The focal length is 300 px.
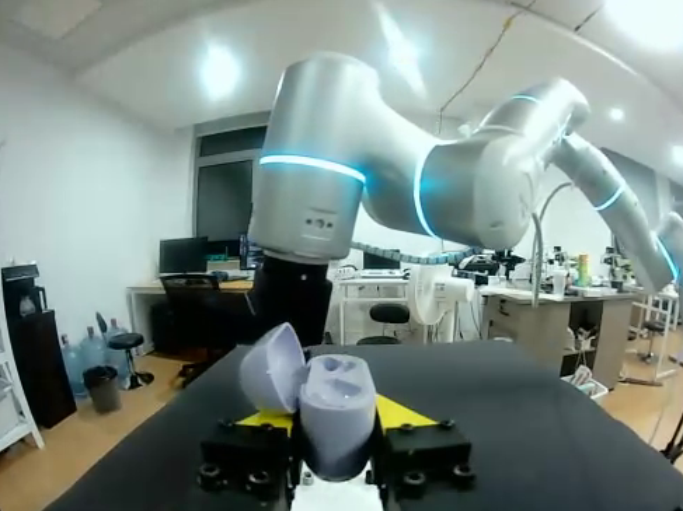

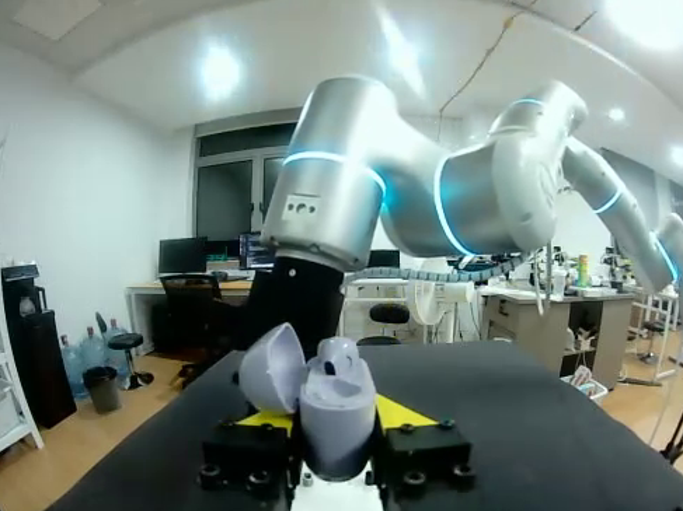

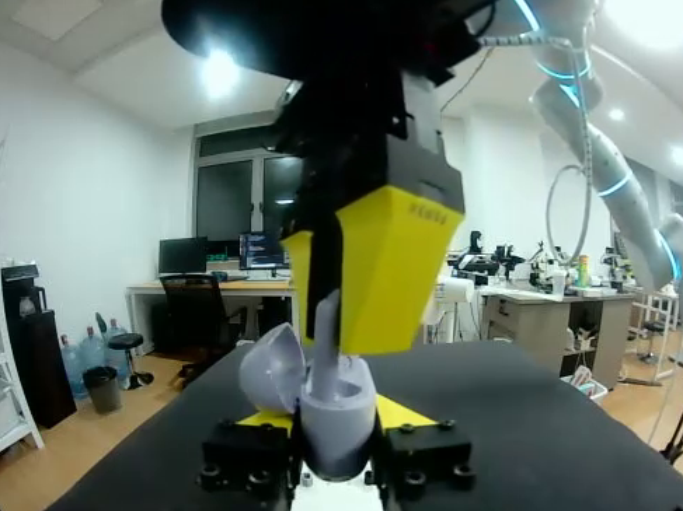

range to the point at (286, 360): 10 centimetres
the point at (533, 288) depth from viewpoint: 161 centimetres
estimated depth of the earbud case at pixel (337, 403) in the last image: 8 centimetres
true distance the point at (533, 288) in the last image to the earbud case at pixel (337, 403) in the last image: 198 centimetres
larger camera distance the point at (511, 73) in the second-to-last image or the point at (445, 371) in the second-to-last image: The point at (511, 73) in the second-to-last image
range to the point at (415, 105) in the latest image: 7 centimetres
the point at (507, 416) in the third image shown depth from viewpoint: 32 centimetres
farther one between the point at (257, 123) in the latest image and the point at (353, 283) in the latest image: The point at (257, 123) in the latest image
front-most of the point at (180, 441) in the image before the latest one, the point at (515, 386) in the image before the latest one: The point at (180, 441) in the image before the latest one
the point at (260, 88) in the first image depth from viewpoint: 239 centimetres
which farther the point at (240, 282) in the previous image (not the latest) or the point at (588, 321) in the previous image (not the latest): The point at (240, 282) in the previous image (not the latest)
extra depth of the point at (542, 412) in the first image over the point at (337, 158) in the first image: 8 centimetres
